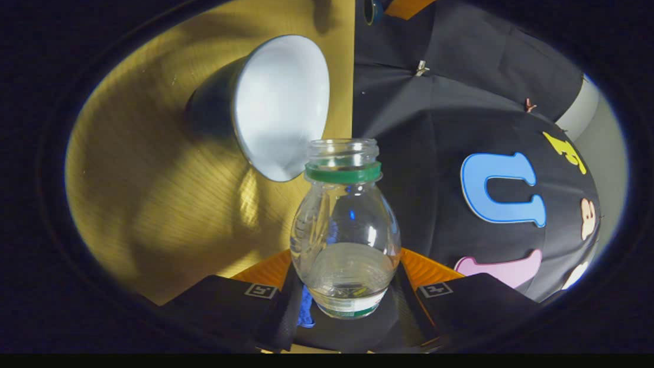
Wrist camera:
[request] The spot at <388, 194> is further than the spot at <298, 277> by how much, in mm?
[reply] The spot at <388, 194> sits 415mm further back.
[request] The spot at <379, 90> is further than the spot at <342, 287> by how much, in mm?
[reply] The spot at <379, 90> sits 470mm further back.
[request] The spot at <426, 134> is further than the spot at <361, 161> by how much, in mm?
[reply] The spot at <426, 134> sits 412mm further back.
[request] What is the distance between the camera and the spot at <294, 238>, in mm?
[reply] Maybe 95mm.
